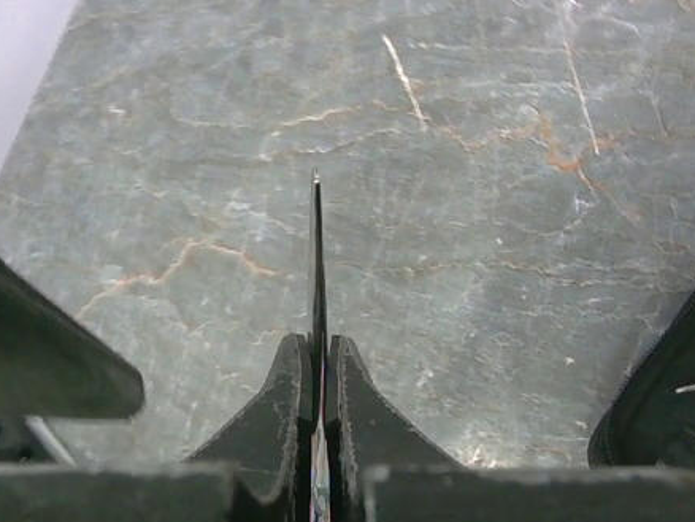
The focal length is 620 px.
Q1. What's the z-distance of the grey stone-patterned table located at (494, 76) from the camera?
A1. 31.3 cm

Q2. Checking: how far is pixel (611, 329) from my camera right now?
A2. 25.8 cm

Q3. Is pixel (589, 202) further away from the camera than pixel (621, 448)? Yes or no?
A3. Yes

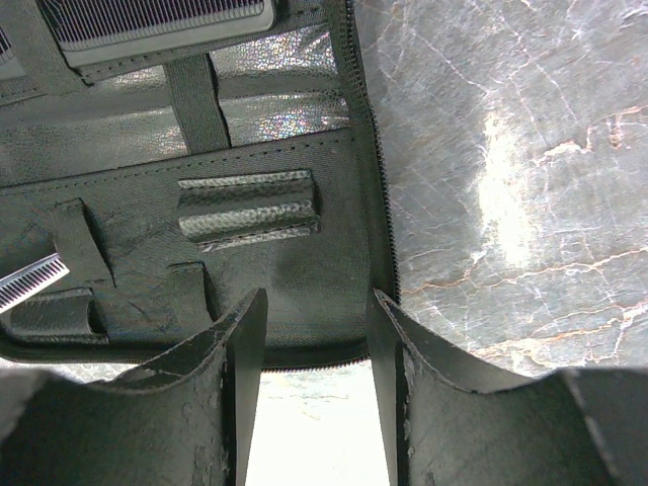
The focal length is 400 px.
Q4. What's the z-distance of pixel (359, 428) from the camera?
A4. 18.5 cm

Q5. Checking: how far is pixel (518, 134) from my camera right now?
A5. 12.4 cm

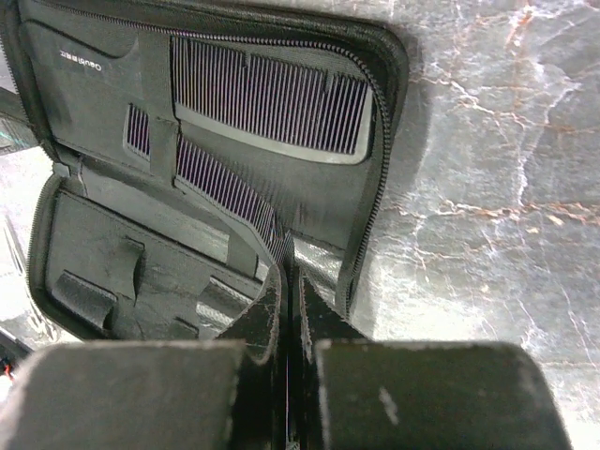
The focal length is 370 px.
Q6. What's the z-distance of the handled comb located at (271, 103) from the camera?
A6. 14.4 cm

Q7. Checking: how far is the long comb located at (202, 178) from my camera right now?
A7. 17.8 cm

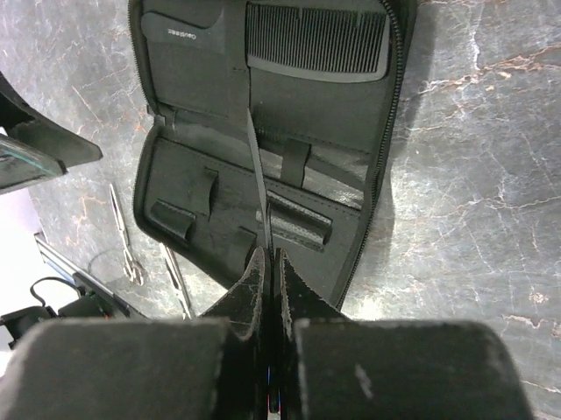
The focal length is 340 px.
Q8. What's the z-distance of pixel (397, 71) from the camera?
A8. 16.4 cm

Q9. Checking: how far is pixel (507, 166) from my camera right now?
A9. 15.9 cm

